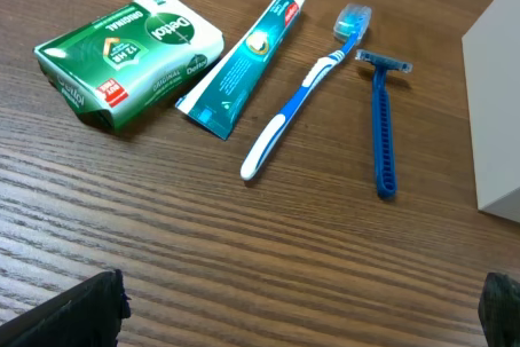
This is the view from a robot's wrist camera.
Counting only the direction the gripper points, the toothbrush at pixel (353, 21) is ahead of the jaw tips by 24 cm.
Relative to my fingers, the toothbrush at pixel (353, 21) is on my right.
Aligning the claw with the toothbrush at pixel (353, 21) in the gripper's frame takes 4 cm to the right and 4 cm up.
